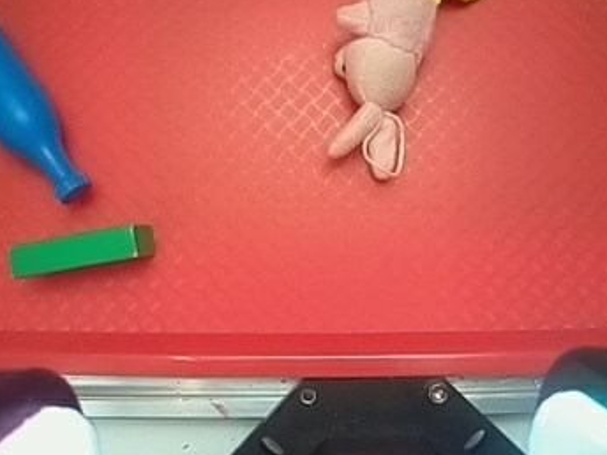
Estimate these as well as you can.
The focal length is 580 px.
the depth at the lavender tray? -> The camera can't see the lavender tray from here.
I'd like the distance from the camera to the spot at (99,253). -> From the viewpoint of this photo, the spot at (99,253) is 0.281 meters away.
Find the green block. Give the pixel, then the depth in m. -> (82,253), 0.282 meters
